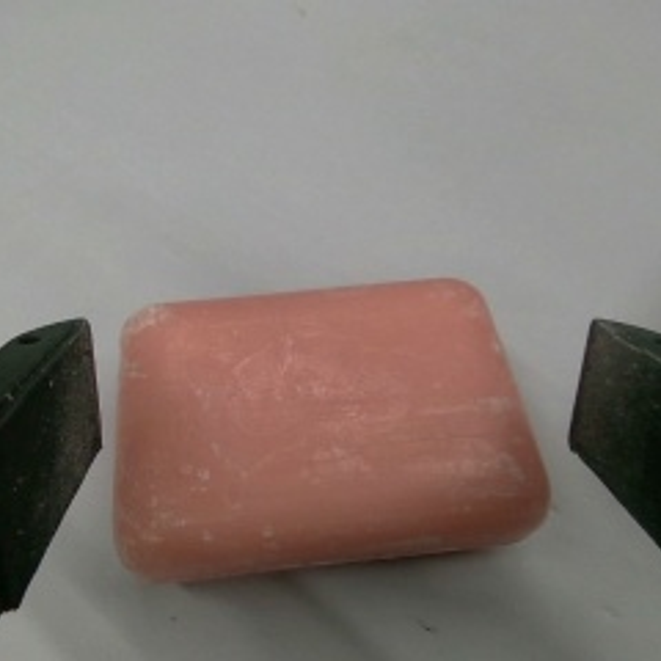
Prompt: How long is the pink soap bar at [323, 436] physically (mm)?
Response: 74 mm

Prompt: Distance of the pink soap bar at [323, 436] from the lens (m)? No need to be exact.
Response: 0.11 m

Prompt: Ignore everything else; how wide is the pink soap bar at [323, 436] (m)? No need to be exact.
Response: 0.05 m

